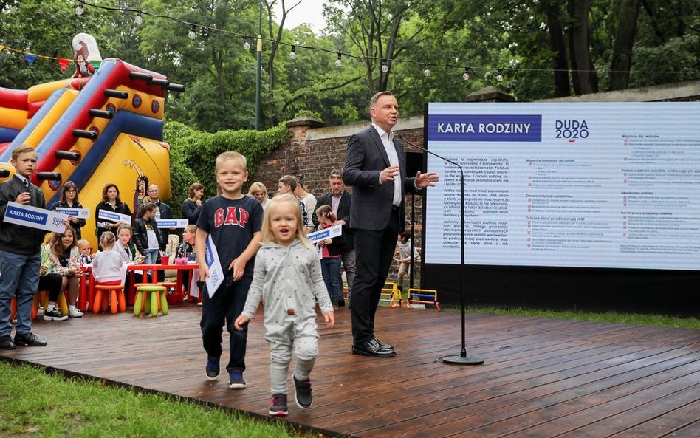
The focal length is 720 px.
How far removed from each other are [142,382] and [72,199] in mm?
5399

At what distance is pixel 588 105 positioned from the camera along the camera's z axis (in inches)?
370

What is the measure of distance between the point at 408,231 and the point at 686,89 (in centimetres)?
489

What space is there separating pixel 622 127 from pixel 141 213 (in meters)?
6.51

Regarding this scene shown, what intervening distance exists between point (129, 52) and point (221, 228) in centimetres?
3476

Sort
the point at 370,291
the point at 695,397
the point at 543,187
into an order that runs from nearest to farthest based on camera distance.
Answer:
the point at 695,397 → the point at 370,291 → the point at 543,187

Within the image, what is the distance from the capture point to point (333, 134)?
14.0 metres

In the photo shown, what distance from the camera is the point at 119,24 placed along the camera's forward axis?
1497 inches

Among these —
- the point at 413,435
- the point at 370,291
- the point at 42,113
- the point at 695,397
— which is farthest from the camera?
the point at 42,113

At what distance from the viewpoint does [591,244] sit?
9211 millimetres

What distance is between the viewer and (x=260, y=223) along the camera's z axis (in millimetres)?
4324

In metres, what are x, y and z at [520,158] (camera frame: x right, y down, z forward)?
(2.22, -0.79, 9.44)

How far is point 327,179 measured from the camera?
550 inches

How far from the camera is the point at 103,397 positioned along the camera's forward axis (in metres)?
3.98

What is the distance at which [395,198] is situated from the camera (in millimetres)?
5523

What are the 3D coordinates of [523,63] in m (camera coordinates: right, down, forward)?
(4.79, -4.29, 20.05)

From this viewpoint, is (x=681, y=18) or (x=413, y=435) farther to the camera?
(x=681, y=18)

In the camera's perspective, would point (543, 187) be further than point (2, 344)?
Yes

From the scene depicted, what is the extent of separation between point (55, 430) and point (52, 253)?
490 cm

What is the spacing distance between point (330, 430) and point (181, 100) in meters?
31.6

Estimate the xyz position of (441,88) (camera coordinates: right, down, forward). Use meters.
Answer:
(3.48, -4.98, 27.64)

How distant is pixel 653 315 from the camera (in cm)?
912

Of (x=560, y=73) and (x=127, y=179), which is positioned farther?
(x=560, y=73)
